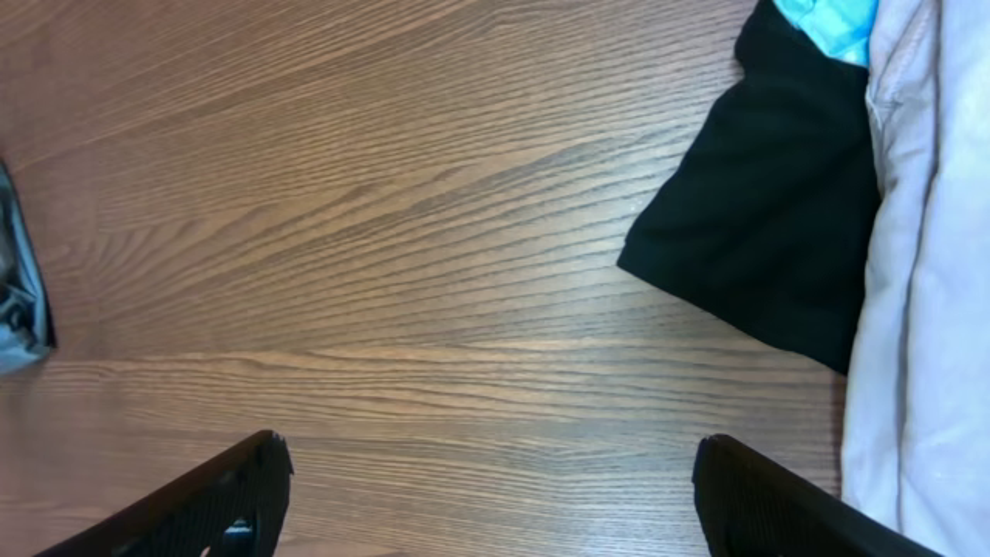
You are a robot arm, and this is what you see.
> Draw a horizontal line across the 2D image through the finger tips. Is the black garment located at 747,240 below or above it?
above
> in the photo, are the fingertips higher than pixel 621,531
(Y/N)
Y
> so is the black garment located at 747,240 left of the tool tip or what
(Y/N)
N
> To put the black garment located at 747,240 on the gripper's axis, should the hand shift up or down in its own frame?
down
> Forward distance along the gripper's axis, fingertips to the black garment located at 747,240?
approximately 18cm
